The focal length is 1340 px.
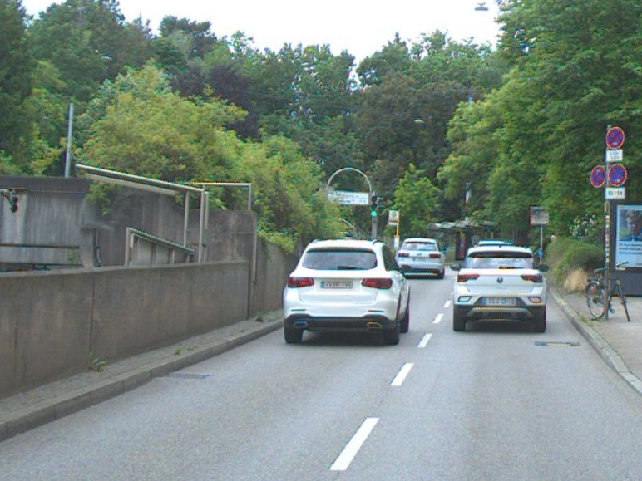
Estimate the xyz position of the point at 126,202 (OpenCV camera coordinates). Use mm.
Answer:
(-3562, -671, 25814)

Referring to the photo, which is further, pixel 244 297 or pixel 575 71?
pixel 575 71

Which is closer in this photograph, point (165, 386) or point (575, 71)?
point (165, 386)

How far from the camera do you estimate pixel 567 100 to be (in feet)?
126

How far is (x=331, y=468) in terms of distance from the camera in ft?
31.9

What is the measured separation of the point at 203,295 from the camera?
20.8 m

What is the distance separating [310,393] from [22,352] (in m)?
3.23

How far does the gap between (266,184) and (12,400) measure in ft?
62.4

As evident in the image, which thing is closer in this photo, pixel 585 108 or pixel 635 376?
pixel 635 376

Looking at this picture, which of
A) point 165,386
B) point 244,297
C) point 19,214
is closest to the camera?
point 165,386

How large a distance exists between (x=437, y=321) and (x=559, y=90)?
1242 centimetres

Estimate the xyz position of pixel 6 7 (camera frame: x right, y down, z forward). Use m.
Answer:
(-14.29, -10.23, 64.72)

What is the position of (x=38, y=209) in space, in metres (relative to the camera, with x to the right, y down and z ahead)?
(-5.17, -0.54, 26.01)

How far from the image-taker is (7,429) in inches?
438

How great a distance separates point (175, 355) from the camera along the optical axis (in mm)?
17642

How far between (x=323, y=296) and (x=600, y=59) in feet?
72.7

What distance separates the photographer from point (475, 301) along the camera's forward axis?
24.2 m

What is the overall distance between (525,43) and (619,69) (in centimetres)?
615

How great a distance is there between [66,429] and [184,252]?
900 centimetres

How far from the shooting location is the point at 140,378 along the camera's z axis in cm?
1513

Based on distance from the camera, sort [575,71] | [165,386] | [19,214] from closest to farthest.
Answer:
[165,386] → [19,214] → [575,71]

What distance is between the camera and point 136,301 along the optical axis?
16952 millimetres

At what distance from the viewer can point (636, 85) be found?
36858 mm
